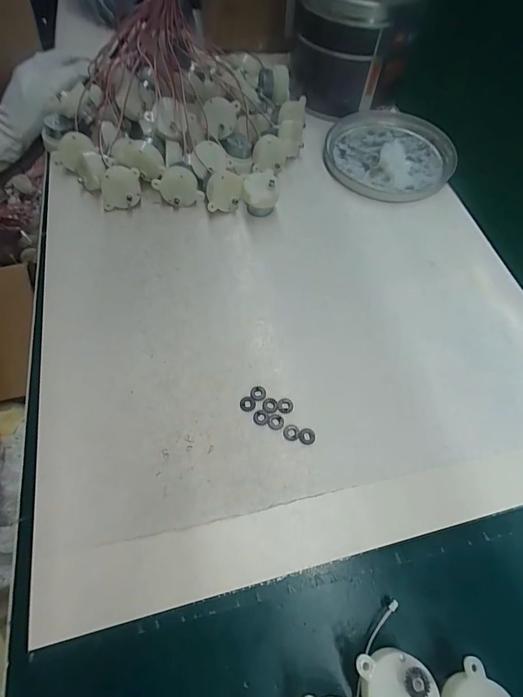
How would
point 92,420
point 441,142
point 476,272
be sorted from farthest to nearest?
point 441,142 → point 476,272 → point 92,420

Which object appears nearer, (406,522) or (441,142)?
(406,522)

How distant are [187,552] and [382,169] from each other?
0.368 metres

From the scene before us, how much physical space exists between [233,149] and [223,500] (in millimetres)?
298

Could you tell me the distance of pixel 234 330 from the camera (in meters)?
0.273

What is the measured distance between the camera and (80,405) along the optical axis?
0.240 m

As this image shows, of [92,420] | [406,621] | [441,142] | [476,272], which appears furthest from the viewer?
[441,142]

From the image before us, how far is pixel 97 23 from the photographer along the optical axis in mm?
458

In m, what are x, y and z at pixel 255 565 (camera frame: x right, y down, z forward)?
(-0.003, 0.122, 0.200)

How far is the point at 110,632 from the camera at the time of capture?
18.4 cm

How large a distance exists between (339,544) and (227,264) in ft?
0.733

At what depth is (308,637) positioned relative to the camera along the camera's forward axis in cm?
18.6

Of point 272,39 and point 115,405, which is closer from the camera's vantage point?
point 115,405

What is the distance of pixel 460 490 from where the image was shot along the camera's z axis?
223mm

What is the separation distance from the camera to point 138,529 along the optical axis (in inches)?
8.06

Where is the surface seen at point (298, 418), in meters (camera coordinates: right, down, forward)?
(0.025, 0.047, 0.239)

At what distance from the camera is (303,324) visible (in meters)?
0.280

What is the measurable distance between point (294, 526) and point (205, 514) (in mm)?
53

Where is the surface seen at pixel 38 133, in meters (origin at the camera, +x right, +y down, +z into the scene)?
(-0.217, -0.210, 0.346)

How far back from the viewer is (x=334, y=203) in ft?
1.094

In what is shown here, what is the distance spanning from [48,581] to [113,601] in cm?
3.8

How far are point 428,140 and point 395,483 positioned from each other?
0.364 m

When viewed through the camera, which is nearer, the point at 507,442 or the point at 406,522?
the point at 406,522
